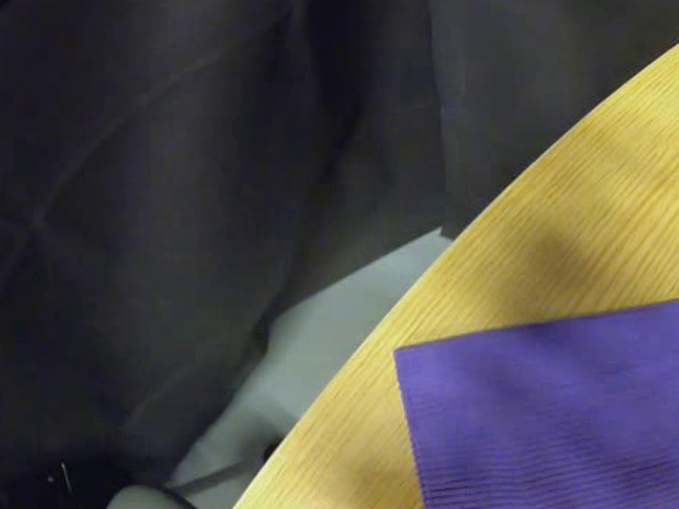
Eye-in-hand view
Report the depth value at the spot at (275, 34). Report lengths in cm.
55.4
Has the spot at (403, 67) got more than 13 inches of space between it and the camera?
Yes.
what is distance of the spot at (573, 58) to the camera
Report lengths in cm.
61.8
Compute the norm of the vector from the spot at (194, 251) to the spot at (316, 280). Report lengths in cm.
47.1
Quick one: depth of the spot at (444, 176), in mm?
1052
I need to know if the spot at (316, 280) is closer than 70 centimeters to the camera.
No.
